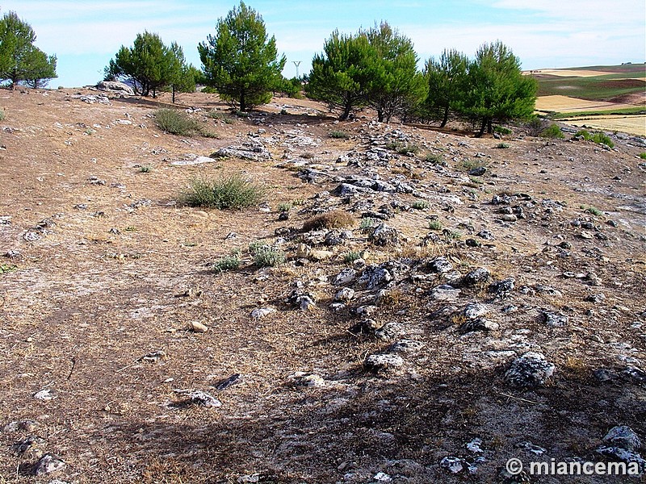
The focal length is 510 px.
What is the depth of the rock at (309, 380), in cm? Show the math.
Edge pixels: (289, 380), (324, 380)
Real size ≈ 27.9 cm
Apparent size = 324 - 289 = 35 px
Distance from the camera = focal length × real size / apparent size = 510 × 27.9 / 35 = 406.5 cm
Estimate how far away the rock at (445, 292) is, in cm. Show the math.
Edge pixels: (430, 292), (460, 292)
Real size ≈ 31.3 cm
Apparent size = 460 - 430 = 30 px
Distance from the camera = focal length × real size / apparent size = 510 × 31.3 / 30 = 532.1 cm
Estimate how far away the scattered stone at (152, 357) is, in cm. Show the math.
Edge pixels: (136, 361), (165, 354)
Real size ≈ 27.2 cm
Apparent size = √((165 - 136)² + (361 - 354)²) = 30 px
Distance from the camera = focal length × real size / apparent size = 510 × 27.2 / 30 = 462.4 cm
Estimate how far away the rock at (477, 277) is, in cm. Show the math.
Edge pixels: (461, 280), (490, 274)
Real size ≈ 32.1 cm
Apparent size = √((490 - 461)² + (280 - 274)²) = 30 px
Distance from the camera = focal length × real size / apparent size = 510 × 32.1 / 30 = 545.7 cm
